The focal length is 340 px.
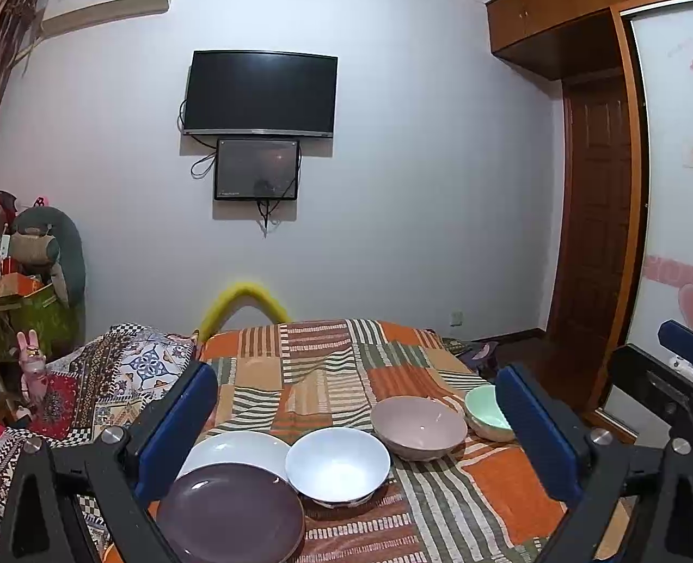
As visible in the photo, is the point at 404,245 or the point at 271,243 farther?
the point at 404,245

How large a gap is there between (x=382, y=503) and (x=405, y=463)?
0.304 ft

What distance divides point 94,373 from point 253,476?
63.0 centimetres

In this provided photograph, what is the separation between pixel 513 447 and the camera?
17.87 inches

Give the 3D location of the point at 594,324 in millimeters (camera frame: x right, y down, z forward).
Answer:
(1649, 305, 1771)

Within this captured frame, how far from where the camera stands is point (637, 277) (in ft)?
3.356

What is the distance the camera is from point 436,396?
0.652m

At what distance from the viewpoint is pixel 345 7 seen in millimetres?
1388

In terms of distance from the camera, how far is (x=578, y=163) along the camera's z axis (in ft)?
6.021

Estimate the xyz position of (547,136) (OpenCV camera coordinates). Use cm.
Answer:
(148.0, -105.9, 196.8)

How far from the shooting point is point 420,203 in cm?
178.8

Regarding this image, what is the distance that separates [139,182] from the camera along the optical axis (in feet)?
4.413

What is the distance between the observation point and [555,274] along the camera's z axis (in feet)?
7.027

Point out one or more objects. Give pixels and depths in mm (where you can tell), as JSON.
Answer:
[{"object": "pinkish-grey bowl", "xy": [418, 428], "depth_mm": 531}, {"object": "purple plate", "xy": [230, 518], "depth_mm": 330}, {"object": "small green bowl", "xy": [488, 415]}, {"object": "patchwork bedspread", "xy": [411, 526], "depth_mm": 331}, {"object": "white plate", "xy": [243, 447], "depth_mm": 485}, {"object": "white bowl", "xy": [338, 466], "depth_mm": 452}]

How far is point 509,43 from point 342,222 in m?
1.576

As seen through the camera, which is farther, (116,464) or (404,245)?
(404,245)

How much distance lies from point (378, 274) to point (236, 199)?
2.765ft

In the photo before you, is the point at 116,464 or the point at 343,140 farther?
the point at 343,140
